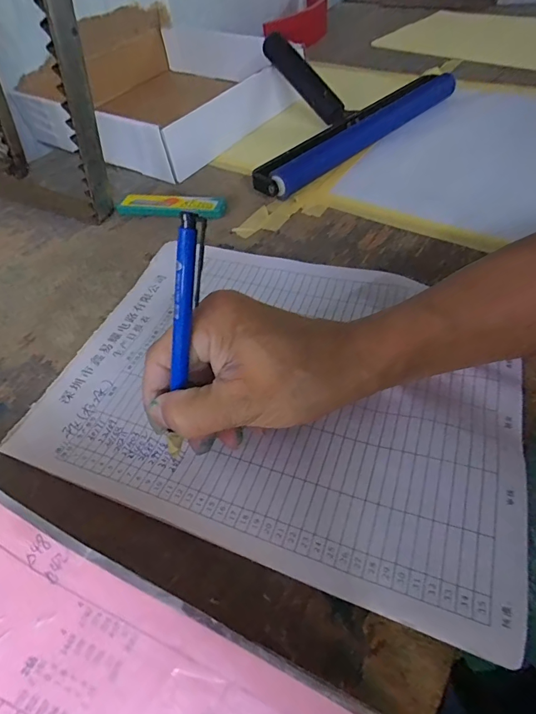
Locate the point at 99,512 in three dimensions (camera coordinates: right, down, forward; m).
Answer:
(-0.092, 0.085, 0.220)

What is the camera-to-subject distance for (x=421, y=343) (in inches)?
8.13

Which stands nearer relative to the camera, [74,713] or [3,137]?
[74,713]

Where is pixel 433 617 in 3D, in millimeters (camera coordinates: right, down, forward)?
(70, 111, 172)

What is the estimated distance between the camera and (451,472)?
20.9 cm

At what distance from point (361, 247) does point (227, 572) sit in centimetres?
26.8

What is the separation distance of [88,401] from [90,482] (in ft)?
0.201

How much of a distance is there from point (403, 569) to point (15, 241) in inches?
16.93

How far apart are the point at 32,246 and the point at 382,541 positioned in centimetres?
39.7

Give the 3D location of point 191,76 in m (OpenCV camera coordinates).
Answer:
(-0.124, -0.453, 0.654)

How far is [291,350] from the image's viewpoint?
195 millimetres

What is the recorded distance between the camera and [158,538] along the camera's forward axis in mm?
209

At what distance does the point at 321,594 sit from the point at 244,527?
1.85 inches

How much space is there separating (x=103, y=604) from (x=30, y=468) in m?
0.126

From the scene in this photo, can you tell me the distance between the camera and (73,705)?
13.5 cm

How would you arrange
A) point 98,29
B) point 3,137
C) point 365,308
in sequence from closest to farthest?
point 365,308 < point 3,137 < point 98,29

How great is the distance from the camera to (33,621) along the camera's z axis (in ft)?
0.460

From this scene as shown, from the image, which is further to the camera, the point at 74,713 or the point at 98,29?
the point at 98,29

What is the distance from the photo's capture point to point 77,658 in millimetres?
139

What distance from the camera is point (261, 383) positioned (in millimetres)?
193

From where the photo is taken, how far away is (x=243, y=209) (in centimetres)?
39.9

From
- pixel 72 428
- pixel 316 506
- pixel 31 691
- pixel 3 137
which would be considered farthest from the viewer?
pixel 3 137

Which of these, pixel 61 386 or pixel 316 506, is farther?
pixel 61 386
